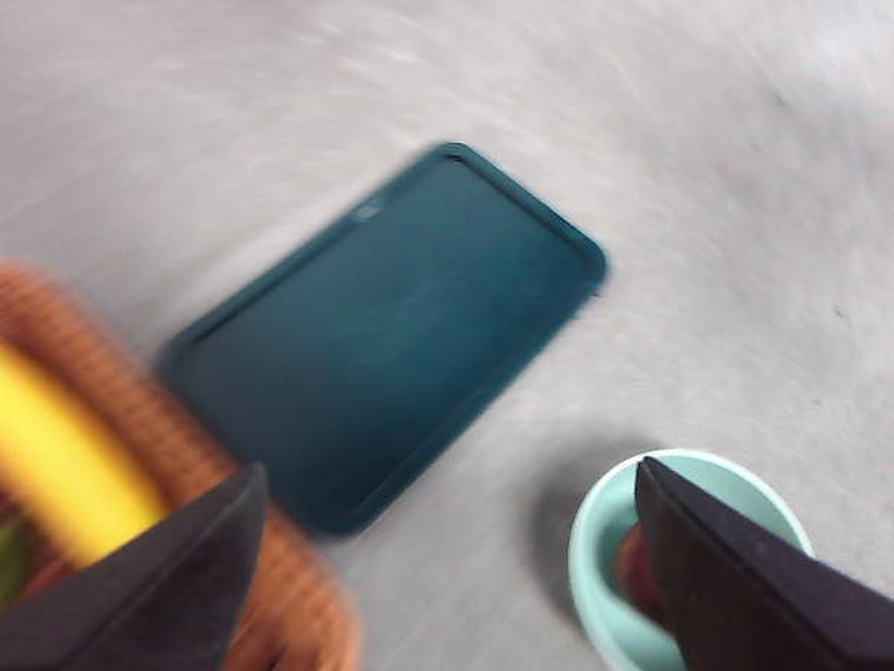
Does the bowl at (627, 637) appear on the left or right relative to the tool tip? Right for the bowl at (627, 637).
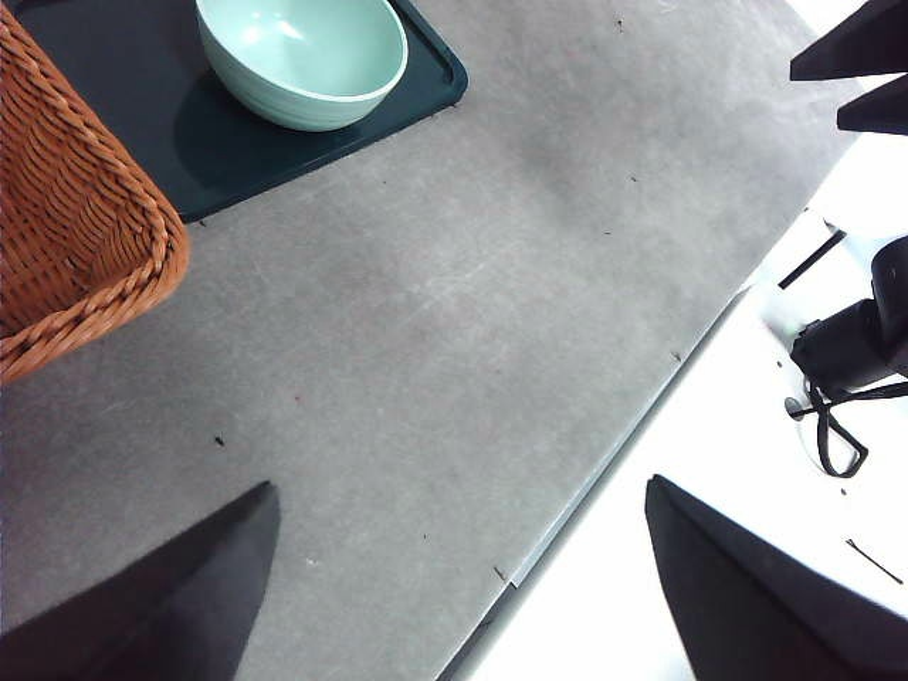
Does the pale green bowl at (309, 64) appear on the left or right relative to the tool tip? Left for the pale green bowl at (309, 64).
